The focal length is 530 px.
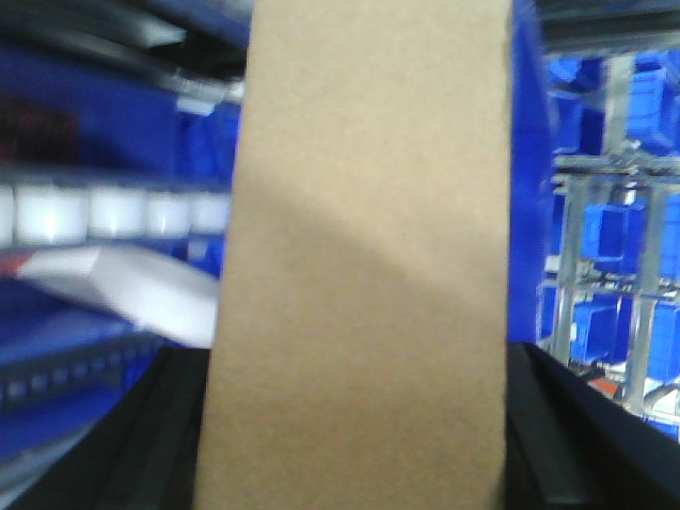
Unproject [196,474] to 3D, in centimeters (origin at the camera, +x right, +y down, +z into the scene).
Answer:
(-2.2, 3.4, 8.4)

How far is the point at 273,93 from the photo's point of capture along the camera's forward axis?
0.091 m

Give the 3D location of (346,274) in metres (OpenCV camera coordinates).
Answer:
(0.001, 0.003, 0.087)

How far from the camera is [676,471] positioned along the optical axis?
0.065 metres

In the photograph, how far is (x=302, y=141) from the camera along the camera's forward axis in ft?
0.295

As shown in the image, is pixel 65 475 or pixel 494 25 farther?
pixel 494 25

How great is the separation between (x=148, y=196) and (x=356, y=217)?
31.1cm

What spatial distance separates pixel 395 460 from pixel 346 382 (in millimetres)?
14

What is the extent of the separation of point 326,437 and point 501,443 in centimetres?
2.7

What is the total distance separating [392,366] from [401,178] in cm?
3.1

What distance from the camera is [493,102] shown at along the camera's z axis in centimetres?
9.0

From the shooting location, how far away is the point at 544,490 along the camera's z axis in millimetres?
73

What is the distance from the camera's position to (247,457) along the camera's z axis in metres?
0.083

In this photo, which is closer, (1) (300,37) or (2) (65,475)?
(2) (65,475)

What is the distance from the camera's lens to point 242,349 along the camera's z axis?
3.40 inches

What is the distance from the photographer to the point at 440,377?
0.278ft

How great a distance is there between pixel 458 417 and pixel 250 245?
4.4 cm

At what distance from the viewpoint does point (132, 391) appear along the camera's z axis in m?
0.087

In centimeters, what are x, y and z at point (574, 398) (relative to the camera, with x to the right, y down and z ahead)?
(3.6, 2.2, 8.3)

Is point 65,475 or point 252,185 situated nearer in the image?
point 65,475

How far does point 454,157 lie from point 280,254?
0.034 meters
